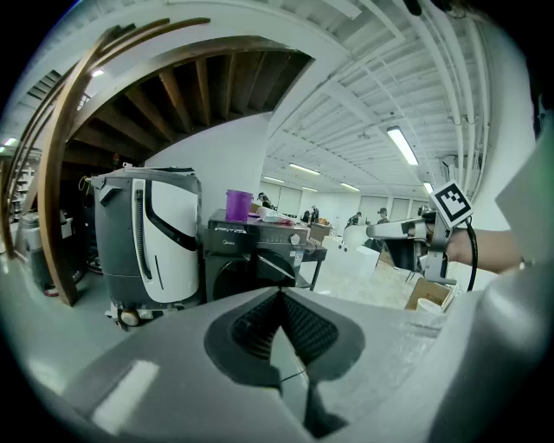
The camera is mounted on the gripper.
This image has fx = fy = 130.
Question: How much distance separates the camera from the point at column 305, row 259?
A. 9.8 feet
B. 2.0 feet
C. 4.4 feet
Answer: C

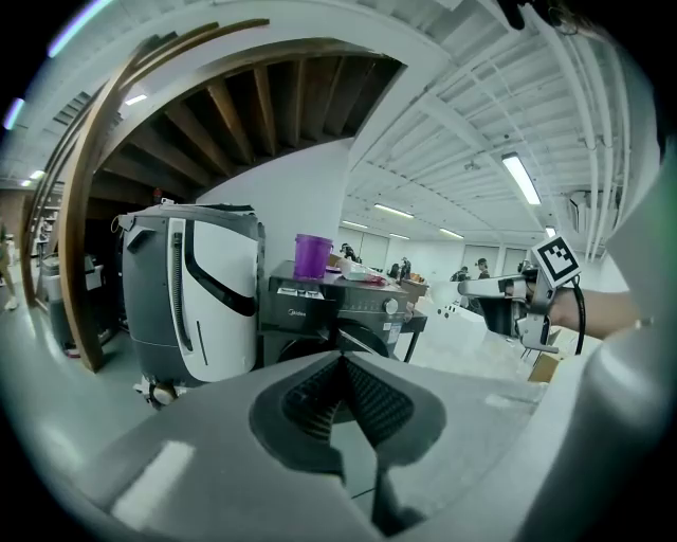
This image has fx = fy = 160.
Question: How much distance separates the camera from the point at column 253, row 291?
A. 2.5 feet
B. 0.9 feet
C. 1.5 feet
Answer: A

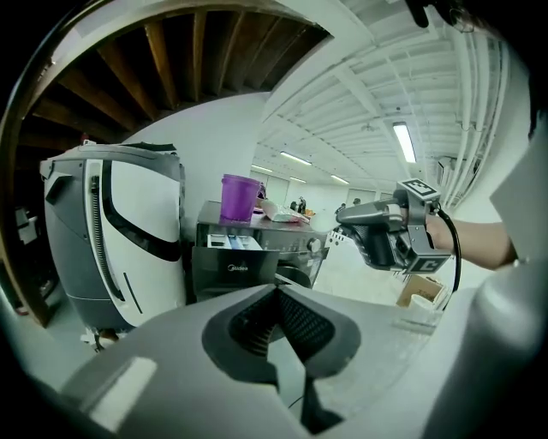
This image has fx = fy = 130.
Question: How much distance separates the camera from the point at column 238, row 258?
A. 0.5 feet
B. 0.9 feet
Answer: B

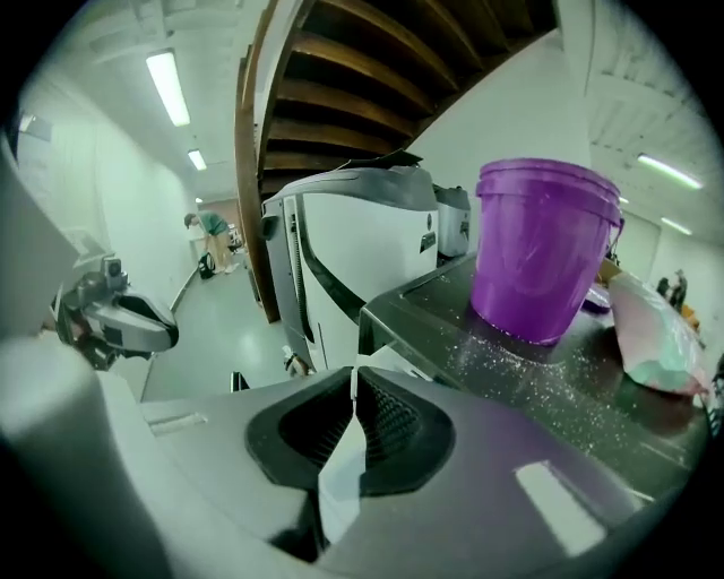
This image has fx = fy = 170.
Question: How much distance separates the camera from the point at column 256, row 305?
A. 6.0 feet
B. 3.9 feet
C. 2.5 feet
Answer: A

